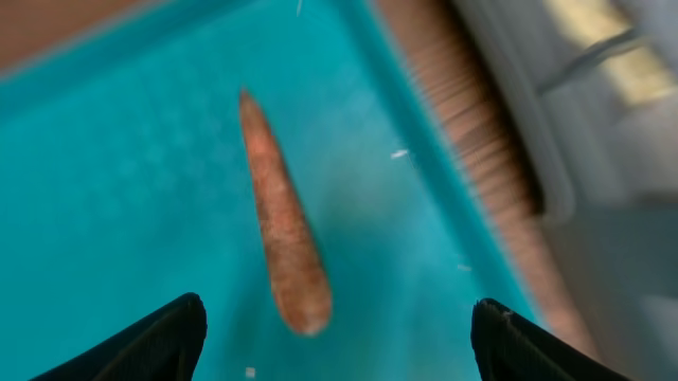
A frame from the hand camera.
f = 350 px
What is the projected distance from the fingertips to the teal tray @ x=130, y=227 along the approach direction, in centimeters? 9 centimeters
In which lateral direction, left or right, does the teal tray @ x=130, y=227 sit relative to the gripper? left
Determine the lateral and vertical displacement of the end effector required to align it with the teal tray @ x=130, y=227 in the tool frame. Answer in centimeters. 12 centimeters left, 3 centimeters down
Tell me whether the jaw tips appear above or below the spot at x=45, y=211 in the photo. below
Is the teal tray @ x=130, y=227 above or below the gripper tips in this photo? above
